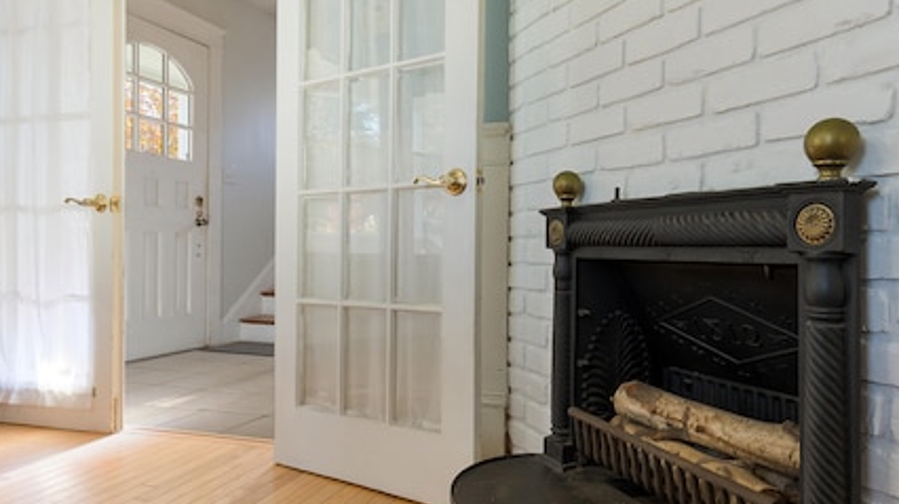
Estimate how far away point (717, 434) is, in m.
1.129
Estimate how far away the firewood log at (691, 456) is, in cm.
106.9
